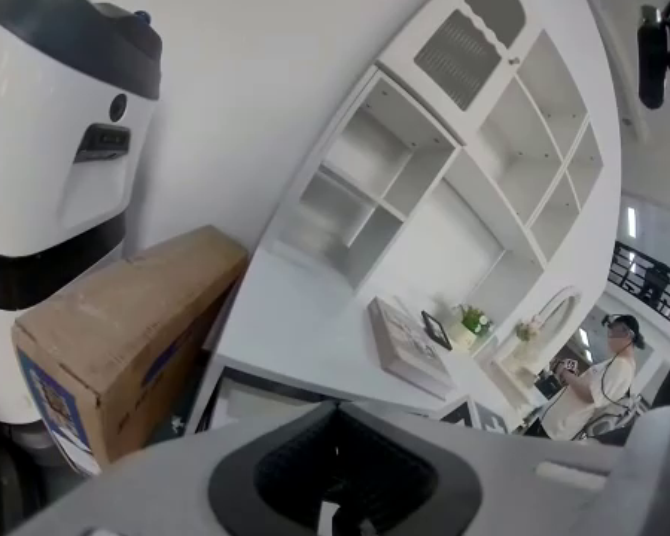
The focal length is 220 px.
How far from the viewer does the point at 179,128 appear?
1.960 ft

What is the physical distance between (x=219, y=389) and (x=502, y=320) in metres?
1.09

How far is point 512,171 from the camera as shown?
0.79m

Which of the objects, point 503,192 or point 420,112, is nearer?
point 420,112

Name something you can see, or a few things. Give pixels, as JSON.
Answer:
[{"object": "cardboard box", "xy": [115, 341]}]

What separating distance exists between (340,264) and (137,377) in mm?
689

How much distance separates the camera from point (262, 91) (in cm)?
60.9

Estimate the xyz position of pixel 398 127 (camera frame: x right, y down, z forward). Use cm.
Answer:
(19.3, -44.1, 63.7)

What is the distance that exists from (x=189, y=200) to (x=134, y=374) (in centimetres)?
64.3

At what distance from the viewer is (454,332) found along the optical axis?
2.970 feet

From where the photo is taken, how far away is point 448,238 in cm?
91.3

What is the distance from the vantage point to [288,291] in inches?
17.15

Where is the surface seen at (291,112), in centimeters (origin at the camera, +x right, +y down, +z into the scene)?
(-13.8, -50.0, 64.8)

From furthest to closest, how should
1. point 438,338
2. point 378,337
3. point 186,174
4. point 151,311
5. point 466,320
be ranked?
point 466,320 → point 438,338 → point 186,174 → point 378,337 → point 151,311

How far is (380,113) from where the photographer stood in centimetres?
61.8

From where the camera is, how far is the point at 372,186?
780 mm

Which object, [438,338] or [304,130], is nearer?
[304,130]

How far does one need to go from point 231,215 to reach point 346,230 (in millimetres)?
411
